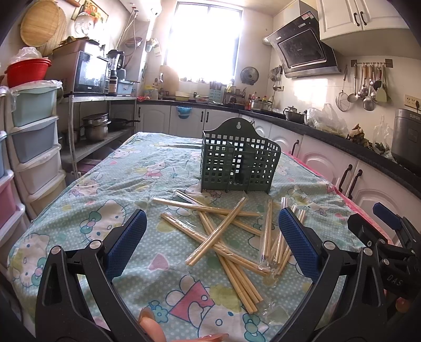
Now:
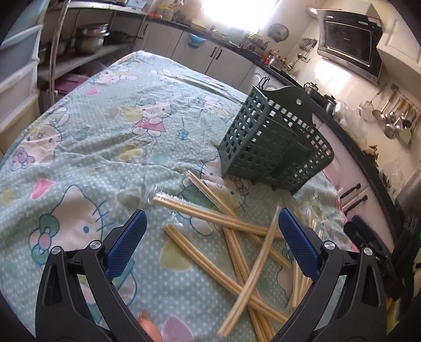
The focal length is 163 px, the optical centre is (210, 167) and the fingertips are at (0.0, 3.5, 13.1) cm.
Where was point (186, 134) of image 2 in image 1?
[176, 175]
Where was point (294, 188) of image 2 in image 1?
[267, 188]
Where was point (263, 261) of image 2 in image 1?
[225, 224]
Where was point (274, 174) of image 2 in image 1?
[239, 181]
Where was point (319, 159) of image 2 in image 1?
[274, 157]
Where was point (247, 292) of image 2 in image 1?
[211, 239]
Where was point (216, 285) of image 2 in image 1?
[191, 240]
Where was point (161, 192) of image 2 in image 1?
[158, 198]
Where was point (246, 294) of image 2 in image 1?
[210, 241]
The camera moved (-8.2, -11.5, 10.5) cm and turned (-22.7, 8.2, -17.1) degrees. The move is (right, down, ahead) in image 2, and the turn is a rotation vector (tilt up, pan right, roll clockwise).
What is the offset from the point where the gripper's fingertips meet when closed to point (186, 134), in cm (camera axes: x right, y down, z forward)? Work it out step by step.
In image 1: (176, 175)
Lens distortion: small
Corrected for the turn = (176, 175) rotated by (22.7, -8.2, 17.1) degrees = (157, 92)
Parallax in y = 92 - 134 = -42 px
Pixels from centre = 92 - 167 = -75 px
Depth = (focal length * move down - pixels from centre * move ahead) / parallax = (163 * (-11.5) - (-75) * 10.5) / (-42) = (-1874.5 - (-787.5)) / (-42) = -1087 / (-42) = 25.9 cm
Right of the camera = (x - centre x) * depth / focal length = (186 - 210) * 25.9 / 163 = -3.8 cm
Down from the camera = (y - centre y) * depth / focal length = (134 - 167) * 25.9 / 163 = -5.2 cm
From the fingertips = (right, down, depth) - fingertips = (-3.8, -5.2, 25.9) - (0.0, 3.5, 13.1) = (-3.8, -8.7, 12.8) cm
Between the fingers? no
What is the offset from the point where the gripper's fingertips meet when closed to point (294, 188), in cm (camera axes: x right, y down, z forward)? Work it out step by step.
In image 1: (267, 188)
Lens distortion: significant, but it mostly cancels in the depth
Corrected for the turn = (267, 188) rotated by (22.7, -8.2, 17.1) degrees = (244, 136)
Parallax in y = 136 - 188 = -52 px
Pixels from centre = 136 - 167 = -31 px
Depth = (focal length * move down - pixels from centre * move ahead) / parallax = (163 * (-11.5) - (-31) * 10.5) / (-52) = (-1874.5 - (-325.5)) / (-52) = -1549 / (-52) = 29.8 cm
Right of the camera ≈ 17.1 cm
Down from the camera ≈ 4.2 cm
From the fingertips = (right, down, depth) - fingertips = (17.1, 4.2, 29.8) - (0.0, 3.5, 13.1) = (17.1, 0.7, 16.7) cm
Between the fingers? no
